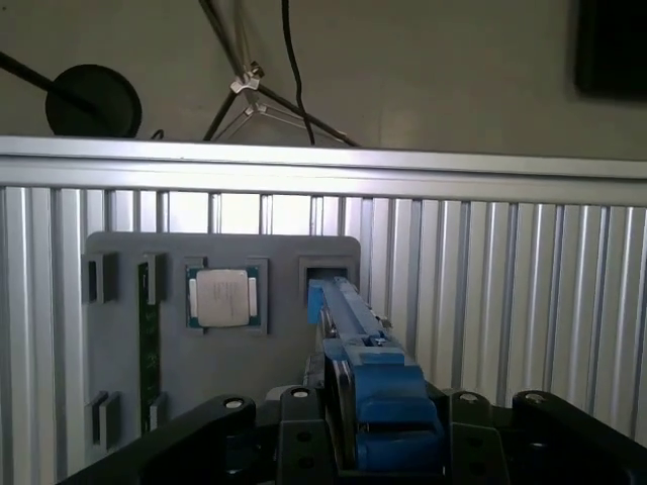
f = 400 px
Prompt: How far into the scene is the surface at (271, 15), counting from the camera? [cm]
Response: 114.2 centimeters

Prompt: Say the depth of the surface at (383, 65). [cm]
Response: 116.6 centimeters

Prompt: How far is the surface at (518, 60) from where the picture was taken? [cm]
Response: 119.1 centimeters

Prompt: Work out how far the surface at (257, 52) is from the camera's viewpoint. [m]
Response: 1.140 meters

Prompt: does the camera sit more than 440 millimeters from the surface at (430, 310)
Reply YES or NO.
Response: NO

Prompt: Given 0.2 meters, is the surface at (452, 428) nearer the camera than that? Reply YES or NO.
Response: YES

